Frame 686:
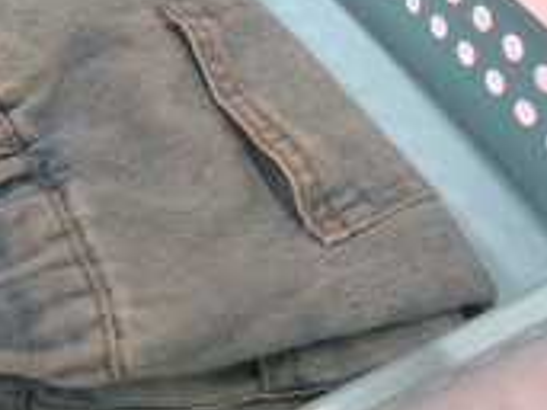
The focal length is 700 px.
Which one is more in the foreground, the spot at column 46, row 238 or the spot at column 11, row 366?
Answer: The spot at column 11, row 366.
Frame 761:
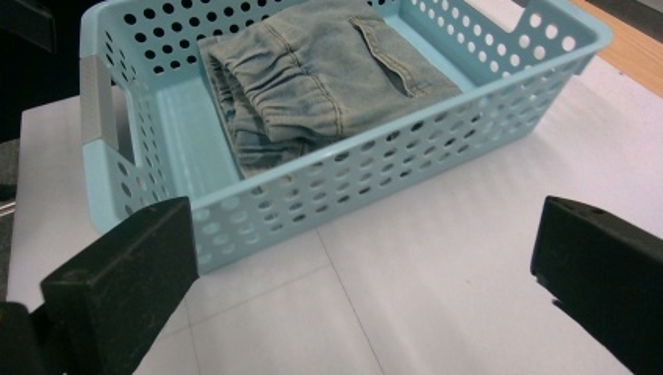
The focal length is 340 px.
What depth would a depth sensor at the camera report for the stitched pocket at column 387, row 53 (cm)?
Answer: About 26.3 cm.
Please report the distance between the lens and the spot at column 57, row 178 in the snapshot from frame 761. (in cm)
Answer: About 26.7 cm.
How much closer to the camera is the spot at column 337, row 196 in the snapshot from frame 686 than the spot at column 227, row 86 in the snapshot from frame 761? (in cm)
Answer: 8.0 cm.
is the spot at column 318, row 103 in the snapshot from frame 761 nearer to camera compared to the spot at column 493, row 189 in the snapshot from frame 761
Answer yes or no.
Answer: Yes.
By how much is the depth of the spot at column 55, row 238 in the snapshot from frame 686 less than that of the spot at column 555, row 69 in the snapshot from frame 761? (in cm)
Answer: 3.3 cm.
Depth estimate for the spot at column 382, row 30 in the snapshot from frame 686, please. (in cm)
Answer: About 28.5 cm.
